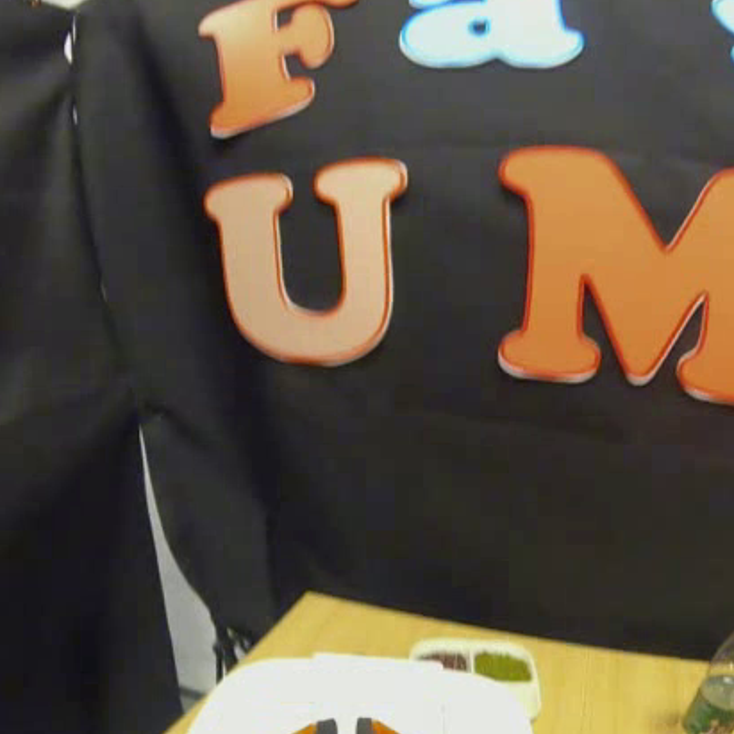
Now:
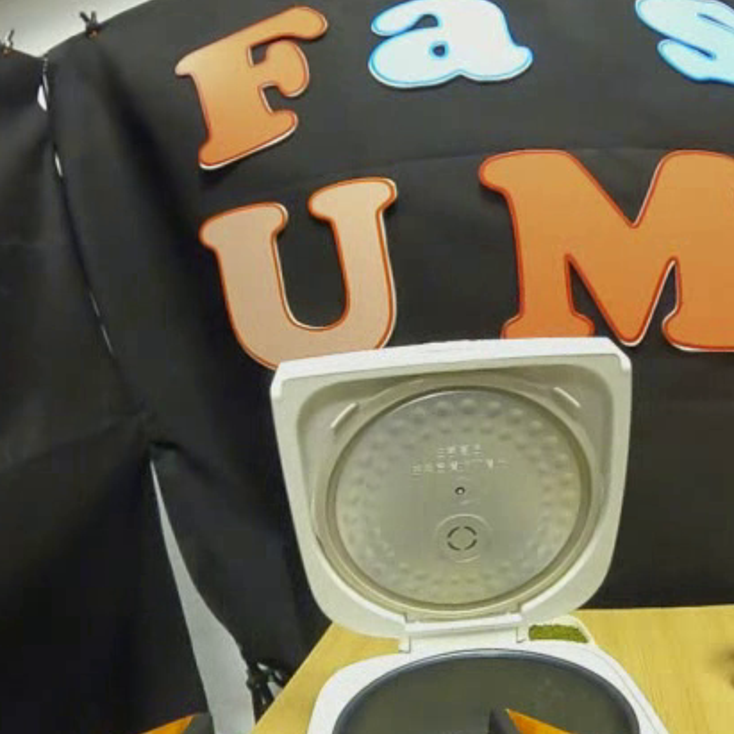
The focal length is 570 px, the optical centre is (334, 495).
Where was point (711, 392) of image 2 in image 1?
[717, 444]
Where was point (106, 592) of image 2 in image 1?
[78, 553]
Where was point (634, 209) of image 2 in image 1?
[671, 232]
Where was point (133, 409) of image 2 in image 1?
[127, 372]
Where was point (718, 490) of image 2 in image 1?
[702, 544]
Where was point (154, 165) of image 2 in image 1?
[170, 124]
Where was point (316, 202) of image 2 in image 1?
[323, 182]
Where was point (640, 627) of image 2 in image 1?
[590, 673]
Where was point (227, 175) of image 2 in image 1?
[237, 144]
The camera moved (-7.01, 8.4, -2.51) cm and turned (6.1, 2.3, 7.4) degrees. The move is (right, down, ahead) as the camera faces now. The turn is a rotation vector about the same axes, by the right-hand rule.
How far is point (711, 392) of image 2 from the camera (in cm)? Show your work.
Same point in image 1: (717, 444)
Lens distortion: too large to triangulate
Depth ≈ 60.1 cm
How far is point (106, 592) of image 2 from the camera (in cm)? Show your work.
Same point in image 1: (78, 553)
Lens distortion: too large to triangulate
Depth ≈ 93.1 cm
